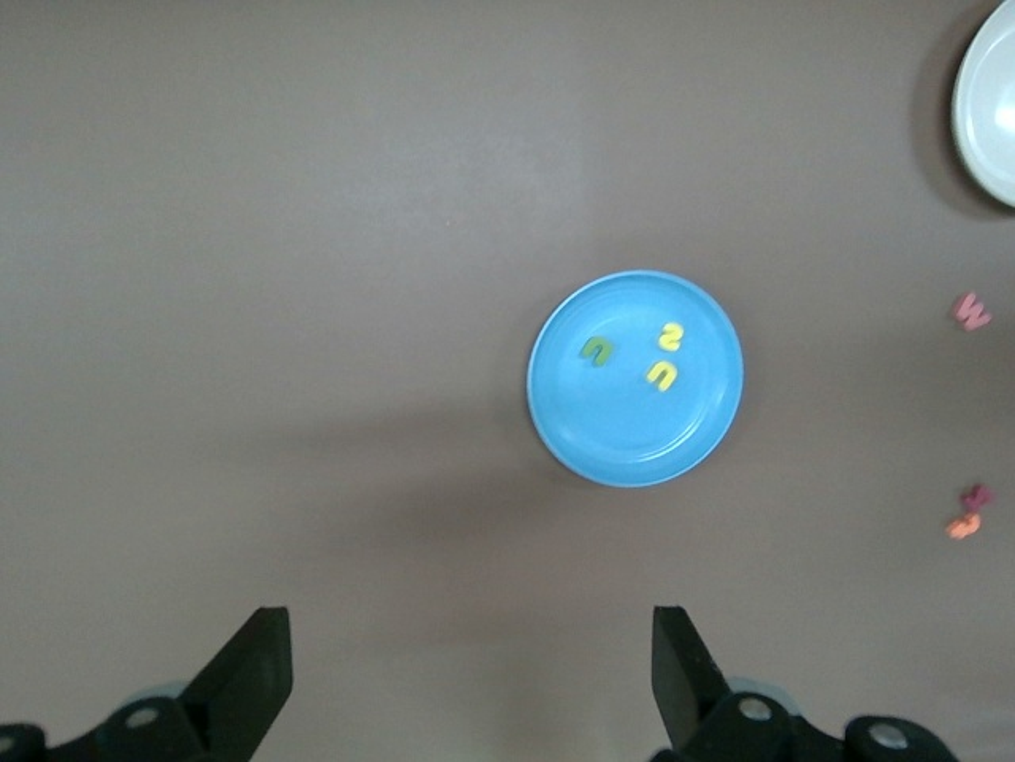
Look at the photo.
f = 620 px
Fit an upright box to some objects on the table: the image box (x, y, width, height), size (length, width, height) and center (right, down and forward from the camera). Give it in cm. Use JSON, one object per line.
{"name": "blue plate", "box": [528, 271, 216, 216], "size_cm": [19.6, 19.1, 2.0], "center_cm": [11.7, -0.1, 56.9]}

